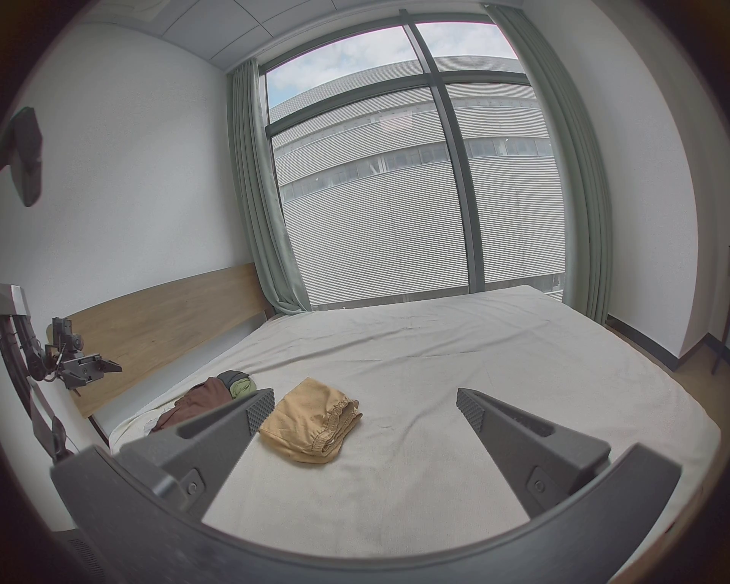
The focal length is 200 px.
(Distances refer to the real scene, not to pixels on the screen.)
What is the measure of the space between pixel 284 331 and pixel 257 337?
0.601 feet

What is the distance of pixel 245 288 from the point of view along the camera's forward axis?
4.421ft

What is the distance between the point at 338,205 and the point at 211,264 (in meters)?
0.989

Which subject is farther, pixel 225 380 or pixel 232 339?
pixel 232 339

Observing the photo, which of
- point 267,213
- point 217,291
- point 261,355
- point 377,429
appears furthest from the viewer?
point 267,213

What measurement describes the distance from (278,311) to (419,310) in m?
1.156

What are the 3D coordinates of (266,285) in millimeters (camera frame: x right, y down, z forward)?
(-765, -55, 1451)

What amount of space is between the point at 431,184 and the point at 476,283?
753 millimetres

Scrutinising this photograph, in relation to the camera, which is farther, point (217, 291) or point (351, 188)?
point (351, 188)

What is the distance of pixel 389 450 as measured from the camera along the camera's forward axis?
357 mm

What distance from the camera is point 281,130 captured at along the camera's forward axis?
1320 millimetres

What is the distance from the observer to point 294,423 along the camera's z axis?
0.423m

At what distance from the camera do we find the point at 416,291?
56.23 inches

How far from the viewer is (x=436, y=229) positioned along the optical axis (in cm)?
130.2

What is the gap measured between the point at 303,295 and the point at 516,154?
6.261 ft

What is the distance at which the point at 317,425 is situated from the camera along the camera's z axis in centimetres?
42.8

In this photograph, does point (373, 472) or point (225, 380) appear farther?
point (225, 380)

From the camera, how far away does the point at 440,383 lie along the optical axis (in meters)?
0.526

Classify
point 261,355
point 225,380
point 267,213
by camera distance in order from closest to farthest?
point 225,380
point 261,355
point 267,213

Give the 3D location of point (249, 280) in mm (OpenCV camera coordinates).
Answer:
(-889, -96, 1397)

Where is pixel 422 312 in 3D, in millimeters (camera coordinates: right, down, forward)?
(338, 112, 1102)

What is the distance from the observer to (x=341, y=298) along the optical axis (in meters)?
1.551

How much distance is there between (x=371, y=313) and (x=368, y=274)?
0.341 meters
